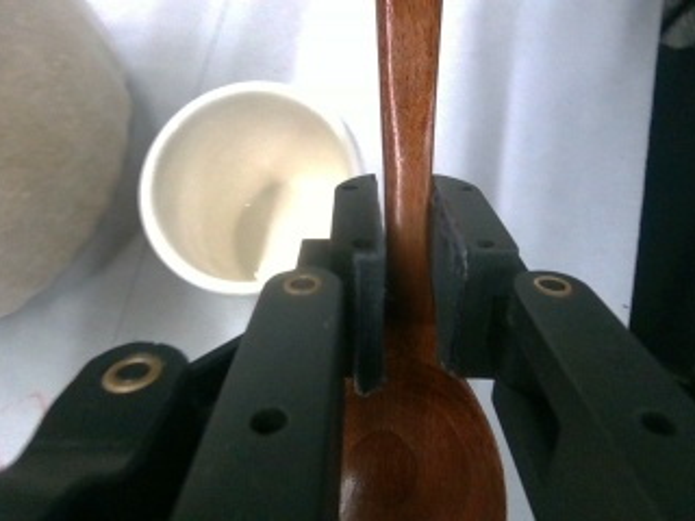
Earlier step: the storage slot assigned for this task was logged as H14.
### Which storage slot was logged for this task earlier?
The storage slot logged earlier was H14.

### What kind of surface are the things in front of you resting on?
A white, paper- or cloth-like covering

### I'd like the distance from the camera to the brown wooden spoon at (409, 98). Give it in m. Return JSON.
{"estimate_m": 0.097}

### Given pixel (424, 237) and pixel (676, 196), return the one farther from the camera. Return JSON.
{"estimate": "pixel (676, 196)"}

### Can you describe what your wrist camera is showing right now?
Two black gripper fingers are closed around the handle of a glossy brown wooden spoon, just above its bowl. To the left is an open, round white cup, and a large, pale rounded object is partly in view at the left edge. Everything is seen against a light surface, with a dark area along the right side.

